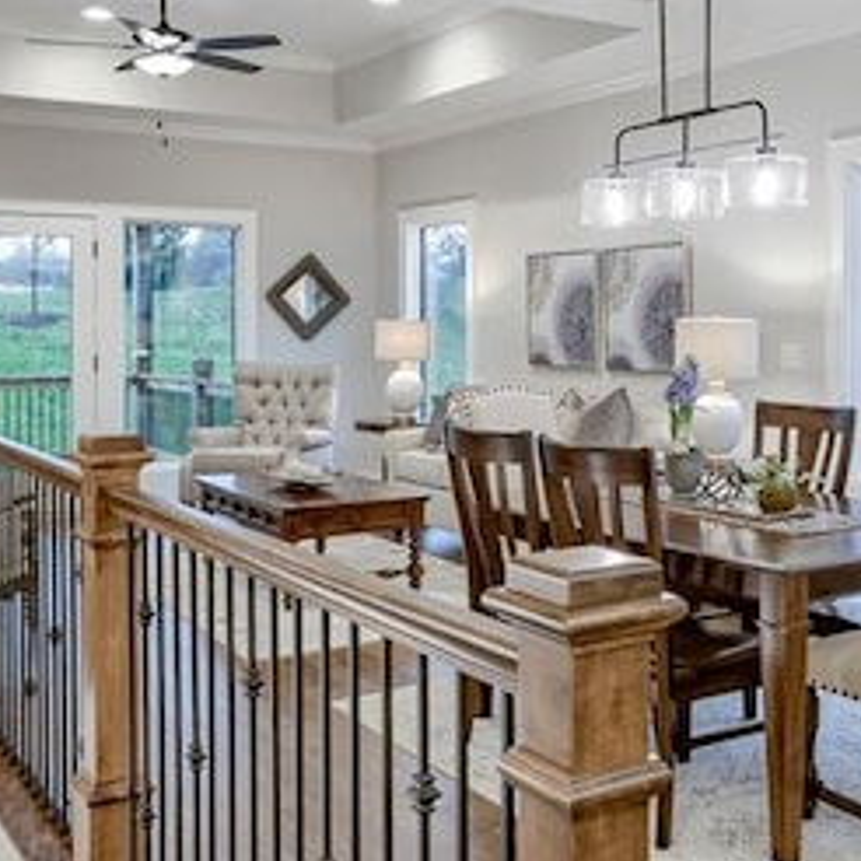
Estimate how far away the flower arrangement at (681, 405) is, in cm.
429.7
